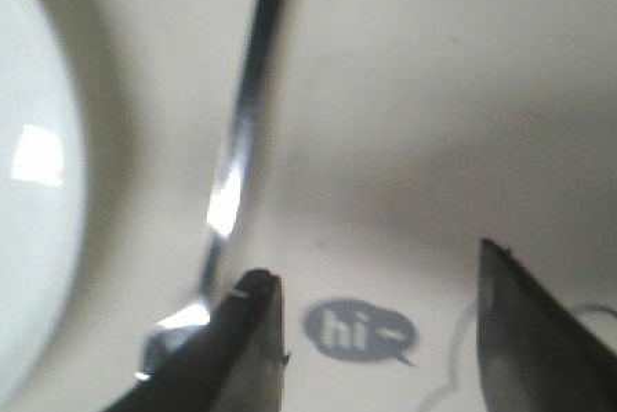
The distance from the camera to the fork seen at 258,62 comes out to 7 inches.
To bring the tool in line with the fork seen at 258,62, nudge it left.
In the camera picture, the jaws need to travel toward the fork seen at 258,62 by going up.
